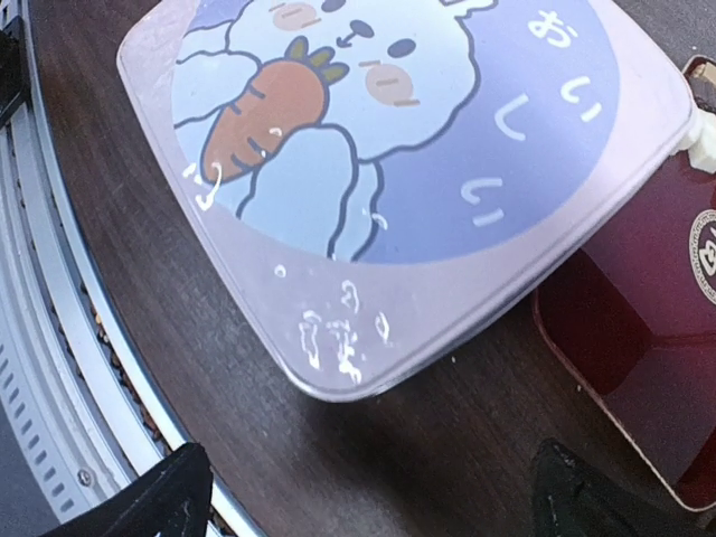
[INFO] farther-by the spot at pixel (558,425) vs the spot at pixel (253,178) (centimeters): 3.4
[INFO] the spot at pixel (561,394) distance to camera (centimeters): 14.5
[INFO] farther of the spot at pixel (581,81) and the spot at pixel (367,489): spot at pixel (367,489)
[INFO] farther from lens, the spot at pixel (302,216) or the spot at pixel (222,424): spot at pixel (222,424)
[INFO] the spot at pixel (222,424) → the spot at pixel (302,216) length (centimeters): 11.0
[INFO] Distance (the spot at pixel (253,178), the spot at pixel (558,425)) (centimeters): 15.7
